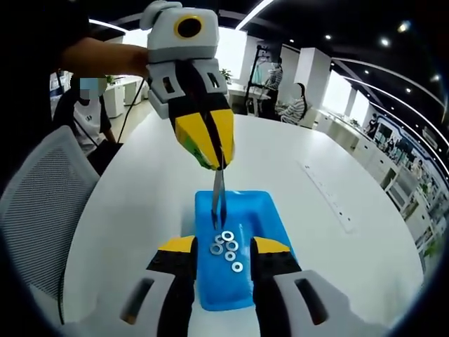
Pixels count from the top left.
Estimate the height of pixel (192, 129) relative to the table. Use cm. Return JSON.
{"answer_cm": 17.3}
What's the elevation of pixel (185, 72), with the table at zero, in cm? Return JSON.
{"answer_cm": 21.3}
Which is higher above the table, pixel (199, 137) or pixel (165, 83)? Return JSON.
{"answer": "pixel (165, 83)"}
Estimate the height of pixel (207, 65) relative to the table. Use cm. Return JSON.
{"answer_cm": 22.4}
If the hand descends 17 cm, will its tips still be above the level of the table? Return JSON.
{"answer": false}
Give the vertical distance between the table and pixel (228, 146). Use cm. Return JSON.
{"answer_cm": 16.3}
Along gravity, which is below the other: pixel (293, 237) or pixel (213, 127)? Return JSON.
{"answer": "pixel (293, 237)"}
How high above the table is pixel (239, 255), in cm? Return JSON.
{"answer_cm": 0.0}
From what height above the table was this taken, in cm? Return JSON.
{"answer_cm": 21.6}
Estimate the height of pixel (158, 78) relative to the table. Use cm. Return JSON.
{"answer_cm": 20.9}
